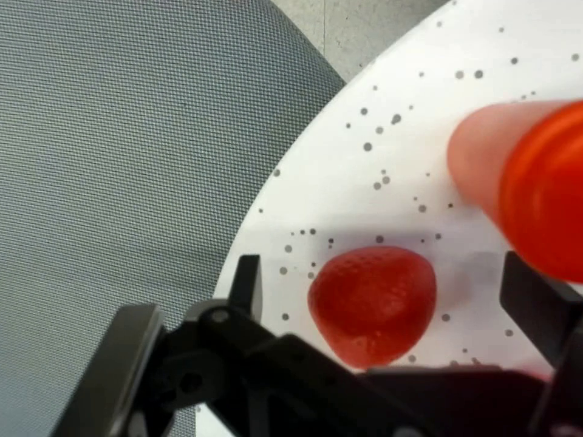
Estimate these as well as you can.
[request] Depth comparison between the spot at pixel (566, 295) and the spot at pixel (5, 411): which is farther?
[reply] The spot at pixel (5, 411) lies farther out.
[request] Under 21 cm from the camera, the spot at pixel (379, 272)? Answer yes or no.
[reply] Yes
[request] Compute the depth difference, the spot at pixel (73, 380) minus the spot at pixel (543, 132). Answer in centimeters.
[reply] 26.9 cm behind.
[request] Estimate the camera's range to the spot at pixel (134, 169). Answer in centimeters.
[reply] About 30.1 cm.
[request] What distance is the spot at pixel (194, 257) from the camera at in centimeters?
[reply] 30.0 cm from the camera.
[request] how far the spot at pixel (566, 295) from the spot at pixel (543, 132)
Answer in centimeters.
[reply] Roughly 6.8 cm.
